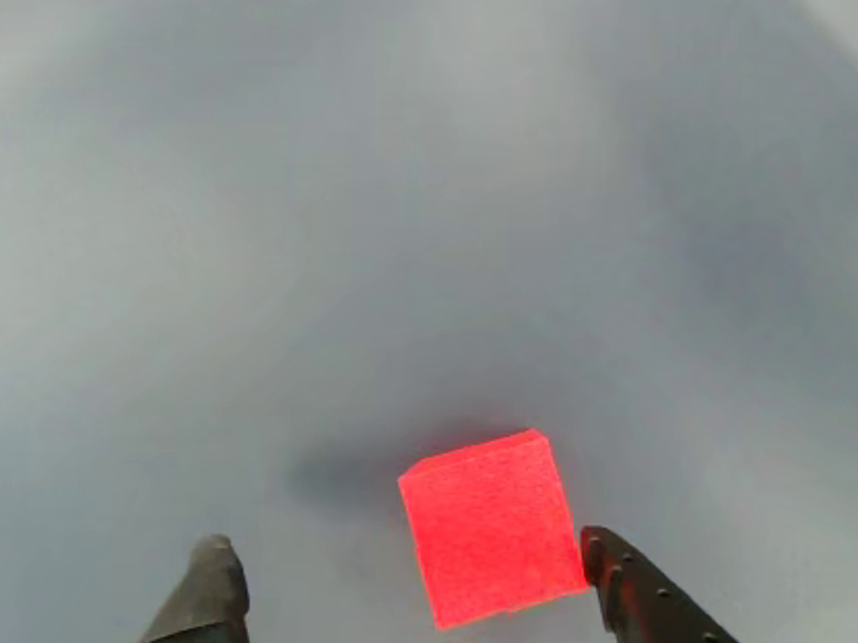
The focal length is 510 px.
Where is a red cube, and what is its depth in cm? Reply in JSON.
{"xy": [491, 524], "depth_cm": 12.3}
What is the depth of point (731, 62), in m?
0.173
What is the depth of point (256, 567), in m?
0.154
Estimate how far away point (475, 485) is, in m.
0.123
